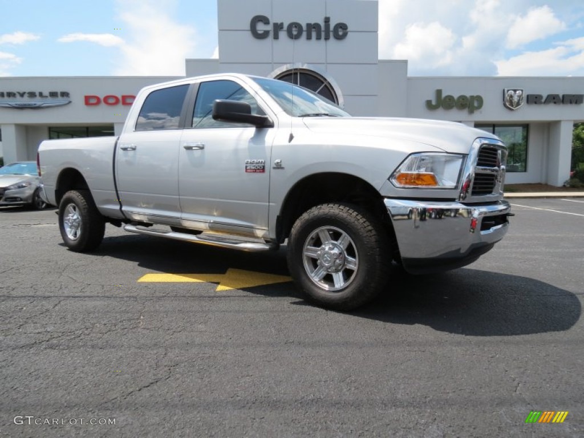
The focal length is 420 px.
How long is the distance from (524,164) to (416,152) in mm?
23775

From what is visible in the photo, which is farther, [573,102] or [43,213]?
[573,102]

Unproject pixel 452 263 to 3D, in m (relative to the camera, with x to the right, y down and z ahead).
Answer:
(1.21, 0.33, 3.17)

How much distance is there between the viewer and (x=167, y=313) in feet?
11.6

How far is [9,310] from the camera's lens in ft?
11.8

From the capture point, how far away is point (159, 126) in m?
4.91

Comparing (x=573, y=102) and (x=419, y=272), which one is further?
(x=573, y=102)

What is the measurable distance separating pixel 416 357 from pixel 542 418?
782 mm

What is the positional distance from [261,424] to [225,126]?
9.58 ft

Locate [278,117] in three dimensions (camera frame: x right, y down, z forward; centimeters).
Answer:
(-12, -93, 385)

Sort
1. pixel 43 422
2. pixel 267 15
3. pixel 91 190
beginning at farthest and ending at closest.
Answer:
pixel 267 15 > pixel 91 190 > pixel 43 422

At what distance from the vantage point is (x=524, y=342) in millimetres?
2975

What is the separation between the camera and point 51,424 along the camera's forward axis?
2.09m

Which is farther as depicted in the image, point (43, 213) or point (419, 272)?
point (43, 213)

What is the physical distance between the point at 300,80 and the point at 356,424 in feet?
54.0

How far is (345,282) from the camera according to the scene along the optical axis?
3.50 m

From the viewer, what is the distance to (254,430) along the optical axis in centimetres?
203

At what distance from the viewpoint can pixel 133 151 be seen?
16.1 feet

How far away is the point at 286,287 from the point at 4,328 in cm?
242

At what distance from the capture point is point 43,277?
4586 millimetres

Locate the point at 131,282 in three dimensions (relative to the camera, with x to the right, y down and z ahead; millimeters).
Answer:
(-1701, 668, 4445)

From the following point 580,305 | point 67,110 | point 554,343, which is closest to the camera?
point 554,343

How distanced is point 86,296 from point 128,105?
1886 cm
